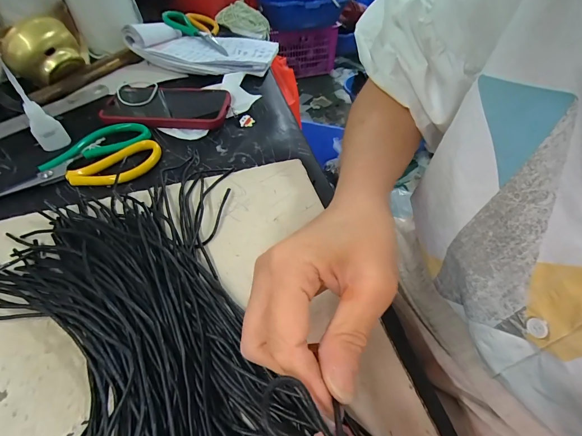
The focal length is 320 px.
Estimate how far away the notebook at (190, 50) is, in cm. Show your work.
Edge pixels: (121, 31), (274, 59)
Physical span across the view ≈ 25.6 cm
Span in the image = √((274 - 121)² + (59 - 31)²) = 156 px
Depth = focal length · physical span / span in the image = 320 · 25.6 / 156 = 52.5 cm
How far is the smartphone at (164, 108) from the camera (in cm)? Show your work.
Edge pixels: (100, 110), (227, 112)
Physical span across the view ≈ 17.6 cm
Span in the image = √((227 - 100)² + (112 - 110)²) = 127 px
Depth = focal length · physical span / span in the image = 320 · 17.6 / 127 = 44.3 cm
